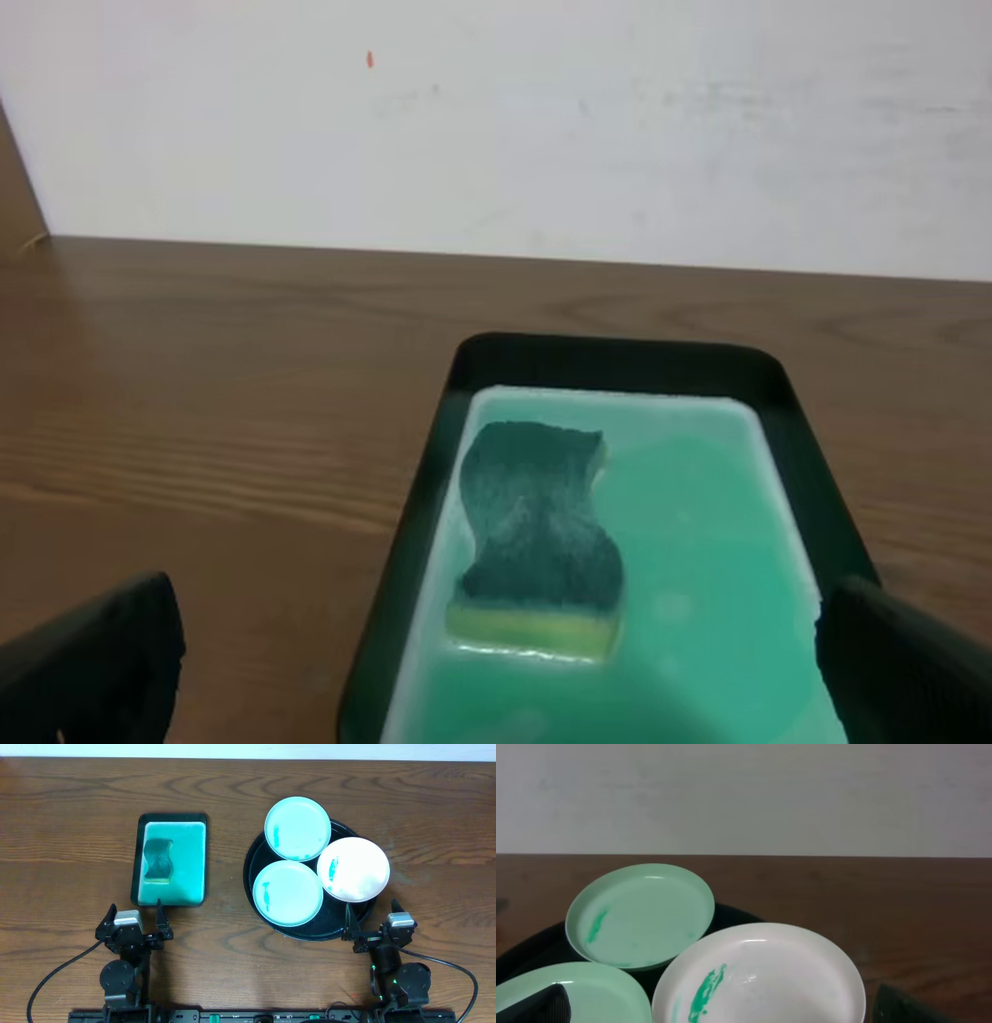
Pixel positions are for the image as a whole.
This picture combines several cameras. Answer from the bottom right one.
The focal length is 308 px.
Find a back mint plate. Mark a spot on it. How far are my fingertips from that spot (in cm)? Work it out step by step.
Where the fingertips would meet: at (714, 1011), depth ~ 9.5 cm
Back mint plate: at (641, 914), depth ~ 40.4 cm
Forward = object depth - fingertip depth = 40.4 - 9.5 = 30.9 cm
Right of the fingertips ~ -9.8 cm
Down from the fingertips ~ -1.4 cm
Straight-line distance = sqrt(forward**2 + right**2 + down**2) = sqrt(30.9**2 + (-9.8)**2 + (-1.4)**2) = 32.4 cm
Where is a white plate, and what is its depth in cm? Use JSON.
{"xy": [758, 996], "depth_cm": 29.0}
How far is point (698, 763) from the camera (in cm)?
53.5
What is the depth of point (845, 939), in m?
0.377
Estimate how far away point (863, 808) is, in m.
0.541
